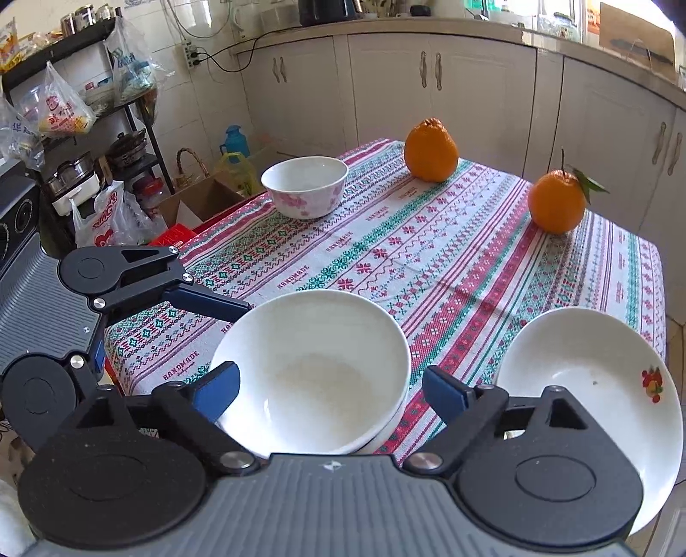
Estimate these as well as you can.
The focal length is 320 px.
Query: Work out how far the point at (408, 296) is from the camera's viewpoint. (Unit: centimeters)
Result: 29.2 centimeters.
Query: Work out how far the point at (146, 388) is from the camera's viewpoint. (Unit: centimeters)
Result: 24.2 centimeters.
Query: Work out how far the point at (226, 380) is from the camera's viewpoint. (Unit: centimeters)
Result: 12.1 centimeters.
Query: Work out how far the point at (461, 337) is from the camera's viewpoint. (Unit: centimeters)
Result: 25.4 centimeters.
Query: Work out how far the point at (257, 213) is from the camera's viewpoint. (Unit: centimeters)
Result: 42.2 centimeters.
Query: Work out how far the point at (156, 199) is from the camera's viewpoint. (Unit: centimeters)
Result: 130.0 centimeters.
